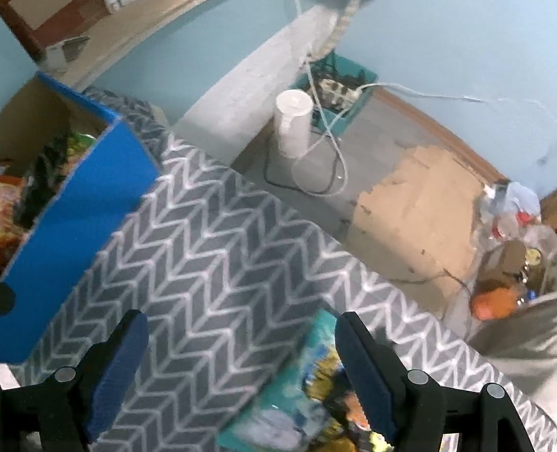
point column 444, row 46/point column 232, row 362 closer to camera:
point column 232, row 362
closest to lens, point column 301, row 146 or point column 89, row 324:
point column 89, row 324
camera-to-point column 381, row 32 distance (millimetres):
950
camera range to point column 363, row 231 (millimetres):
1060
